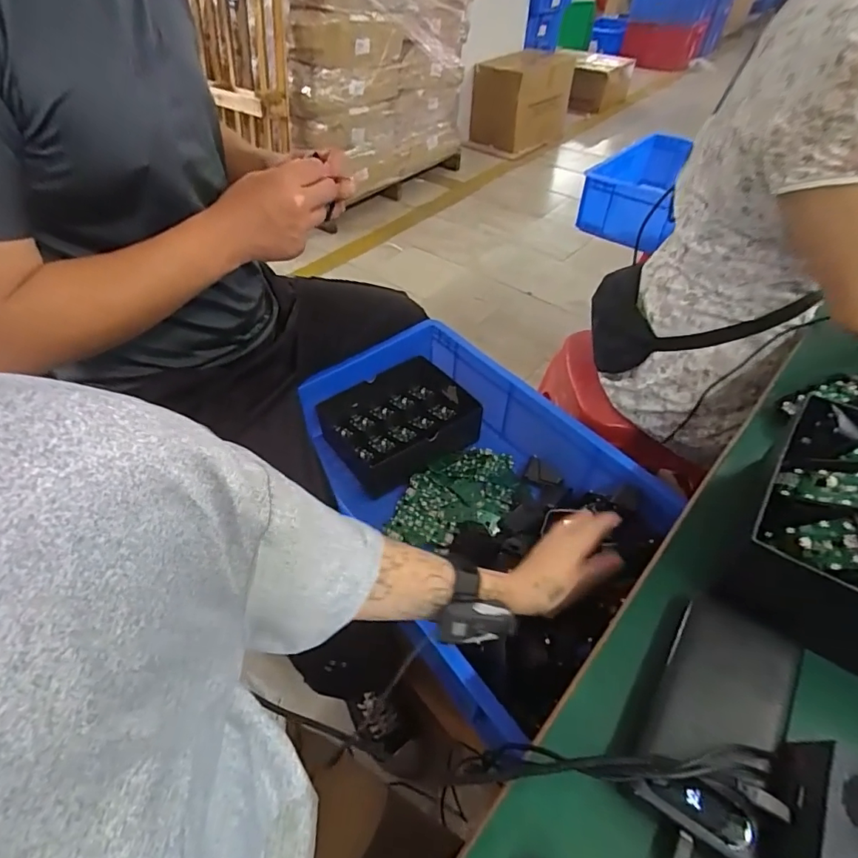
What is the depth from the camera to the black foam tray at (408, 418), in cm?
90.4
